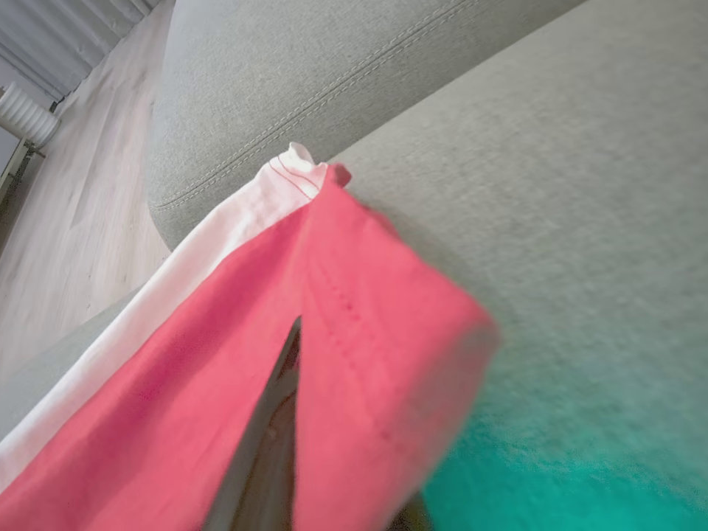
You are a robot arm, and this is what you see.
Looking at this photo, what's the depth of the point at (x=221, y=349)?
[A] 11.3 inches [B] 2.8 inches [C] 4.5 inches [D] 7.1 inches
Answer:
[C] 4.5 inches
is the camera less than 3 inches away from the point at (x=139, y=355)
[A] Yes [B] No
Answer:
[B] No
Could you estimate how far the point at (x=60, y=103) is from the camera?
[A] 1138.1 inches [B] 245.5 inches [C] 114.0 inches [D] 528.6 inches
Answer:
[C] 114.0 inches
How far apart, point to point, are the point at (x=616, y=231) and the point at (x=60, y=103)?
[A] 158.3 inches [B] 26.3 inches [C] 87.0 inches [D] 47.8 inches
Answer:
[A] 158.3 inches
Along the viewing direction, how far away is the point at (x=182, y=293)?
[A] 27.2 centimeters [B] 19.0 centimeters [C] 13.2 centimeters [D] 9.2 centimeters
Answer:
[C] 13.2 centimeters
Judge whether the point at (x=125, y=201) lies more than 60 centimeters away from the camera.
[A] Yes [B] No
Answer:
[A] Yes
